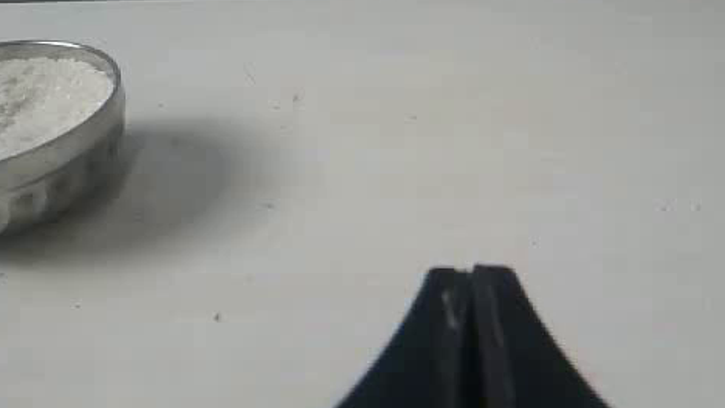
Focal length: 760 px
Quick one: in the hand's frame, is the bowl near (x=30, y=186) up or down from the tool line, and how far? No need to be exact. 9 centimeters down.
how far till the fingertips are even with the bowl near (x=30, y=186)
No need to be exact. About 23 centimeters.
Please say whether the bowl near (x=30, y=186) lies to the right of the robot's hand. nope
